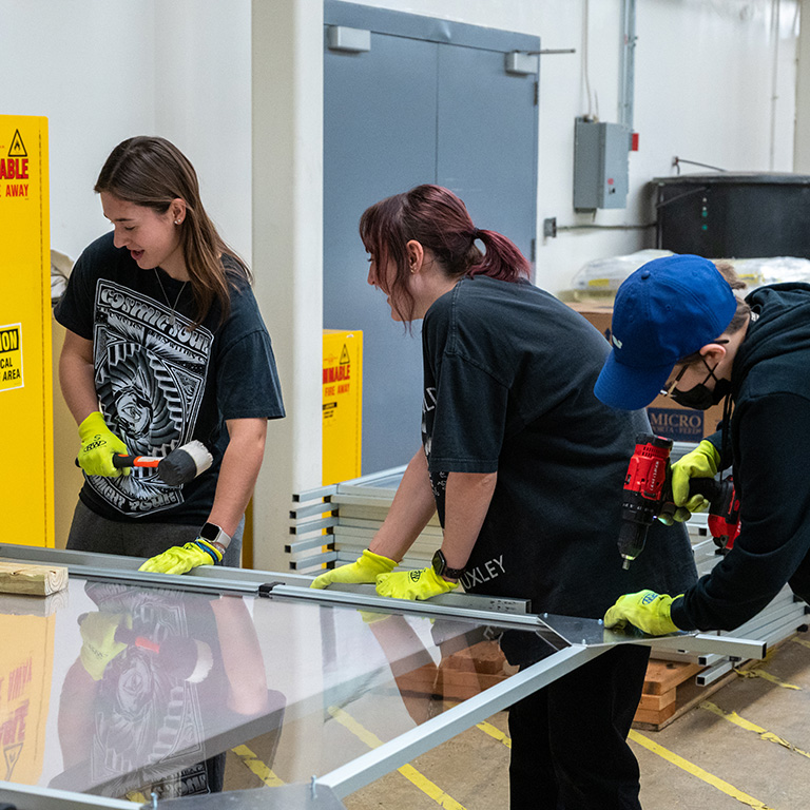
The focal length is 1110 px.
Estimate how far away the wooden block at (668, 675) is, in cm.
399.0
